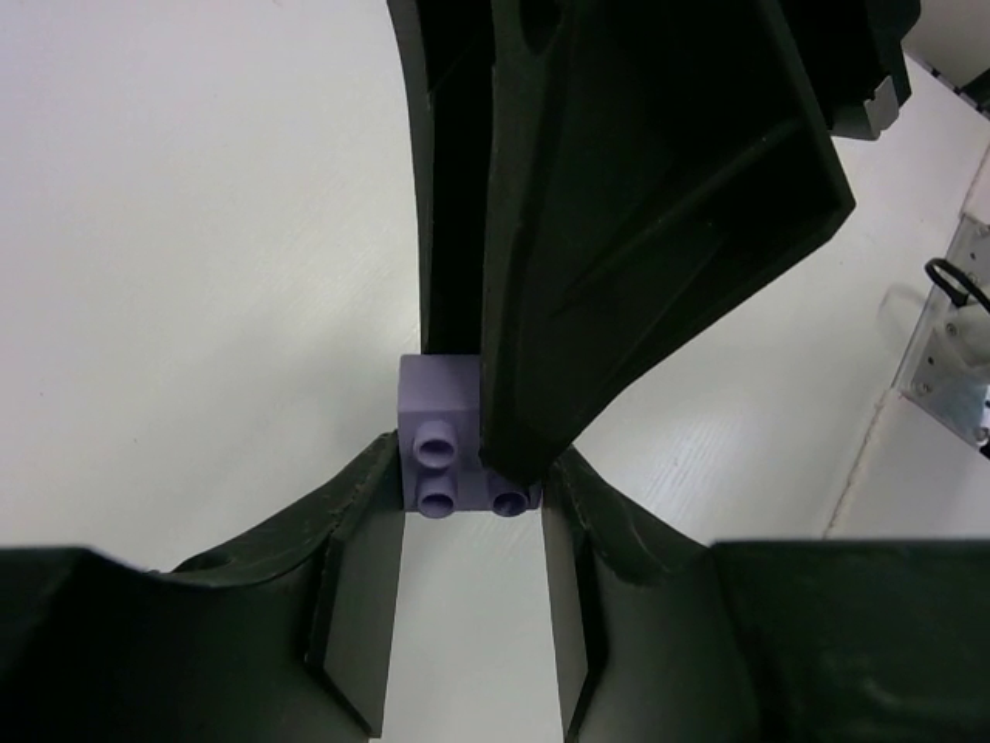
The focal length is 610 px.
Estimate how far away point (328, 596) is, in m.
0.078
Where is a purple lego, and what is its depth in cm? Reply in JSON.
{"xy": [444, 479], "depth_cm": 13.0}
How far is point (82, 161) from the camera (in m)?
0.375
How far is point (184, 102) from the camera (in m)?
0.400
